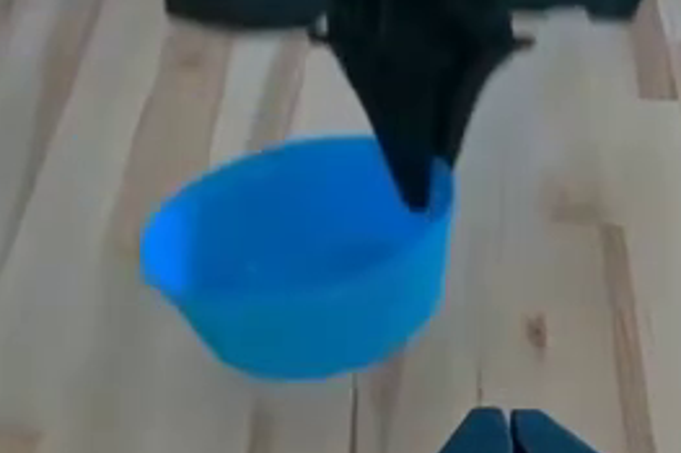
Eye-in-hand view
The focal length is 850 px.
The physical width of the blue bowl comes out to 0.110m.
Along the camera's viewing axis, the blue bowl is 0.356m out.
